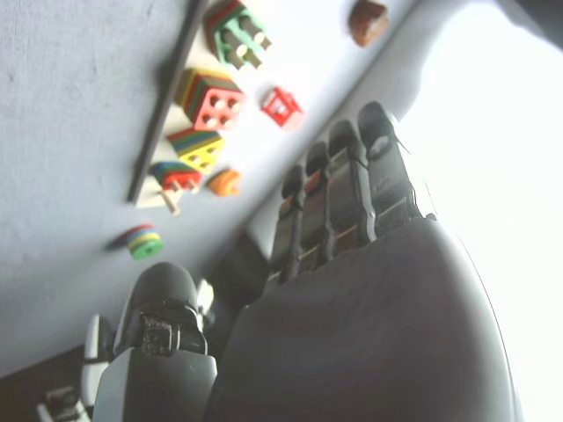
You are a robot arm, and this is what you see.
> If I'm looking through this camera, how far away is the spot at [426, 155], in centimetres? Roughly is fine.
Around 50cm
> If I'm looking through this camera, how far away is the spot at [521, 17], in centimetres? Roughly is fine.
Around 42cm
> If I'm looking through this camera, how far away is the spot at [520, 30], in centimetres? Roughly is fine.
Around 41cm
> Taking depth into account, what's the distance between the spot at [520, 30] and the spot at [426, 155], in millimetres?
Around 217mm
